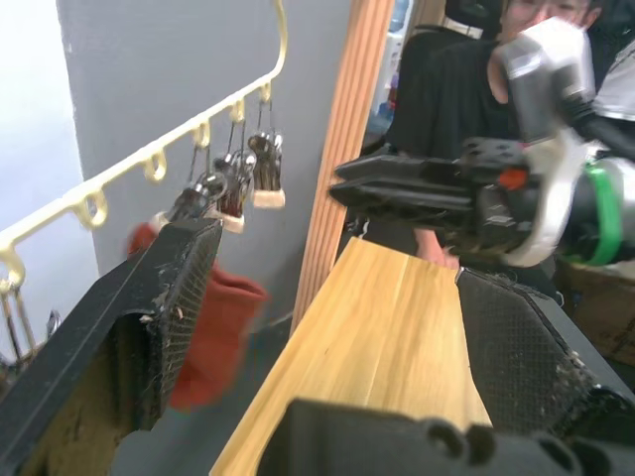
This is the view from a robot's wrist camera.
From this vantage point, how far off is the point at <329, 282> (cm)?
54.8cm
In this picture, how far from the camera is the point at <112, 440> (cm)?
6.4cm
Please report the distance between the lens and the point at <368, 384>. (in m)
0.381m
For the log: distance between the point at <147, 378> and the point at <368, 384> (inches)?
13.7in
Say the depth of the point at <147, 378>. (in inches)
2.6in
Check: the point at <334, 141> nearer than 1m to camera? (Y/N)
Y
